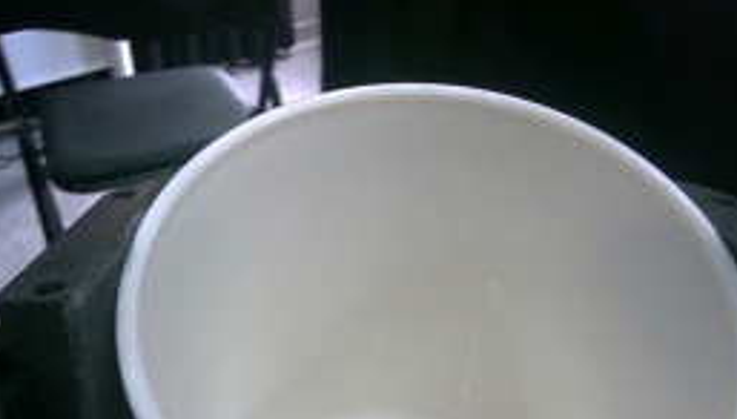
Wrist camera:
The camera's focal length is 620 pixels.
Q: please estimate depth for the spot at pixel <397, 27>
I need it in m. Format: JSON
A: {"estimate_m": 1.447}
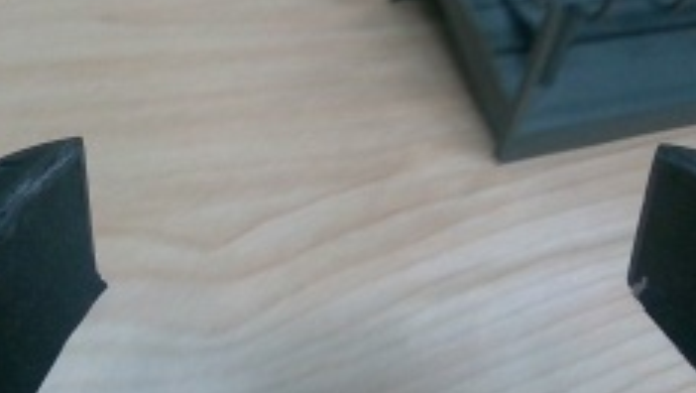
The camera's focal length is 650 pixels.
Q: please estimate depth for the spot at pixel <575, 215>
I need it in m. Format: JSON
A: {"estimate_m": 0.198}
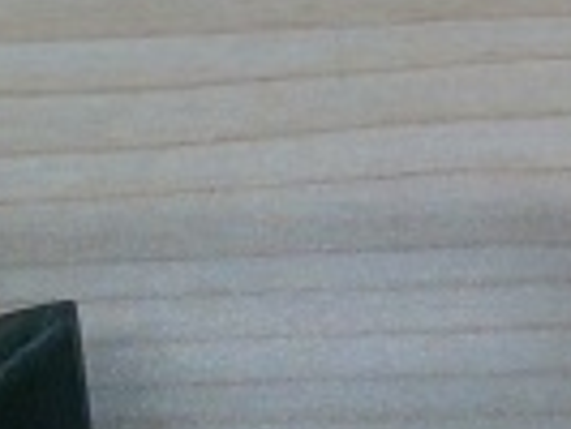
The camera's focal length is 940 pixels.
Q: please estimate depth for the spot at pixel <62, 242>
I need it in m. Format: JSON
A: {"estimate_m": 0.120}
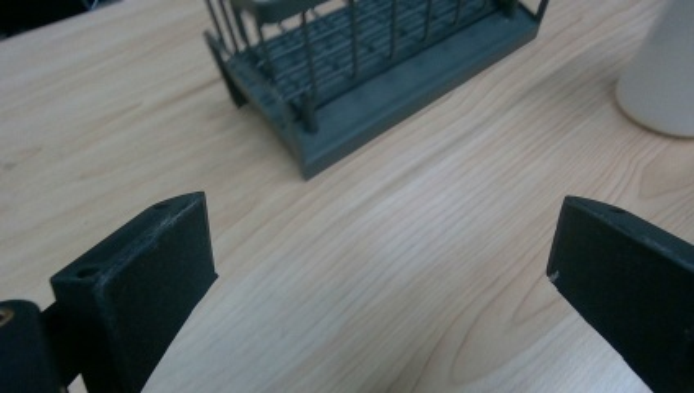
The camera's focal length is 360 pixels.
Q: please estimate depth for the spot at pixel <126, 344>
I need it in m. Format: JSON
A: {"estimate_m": 0.060}
